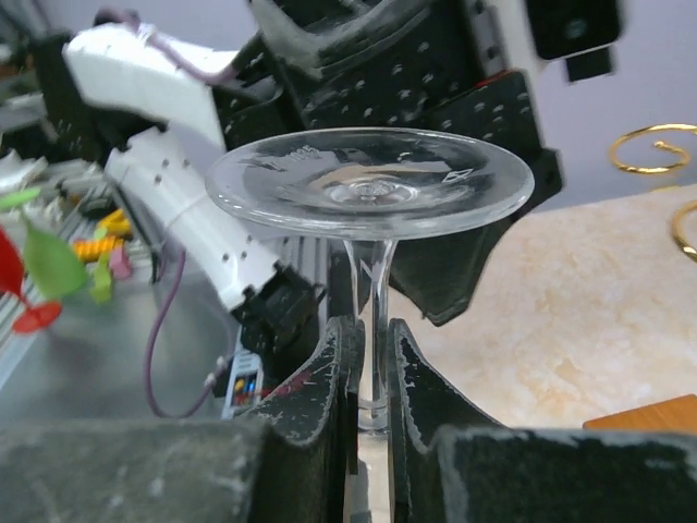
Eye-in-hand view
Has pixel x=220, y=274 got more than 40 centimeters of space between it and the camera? Yes.
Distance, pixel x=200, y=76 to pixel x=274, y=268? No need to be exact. About 23 centimeters.
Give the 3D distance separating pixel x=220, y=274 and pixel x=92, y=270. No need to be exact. About 52 centimeters.
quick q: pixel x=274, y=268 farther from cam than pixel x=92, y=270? No.
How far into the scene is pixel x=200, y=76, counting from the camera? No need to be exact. About 33 centimeters.
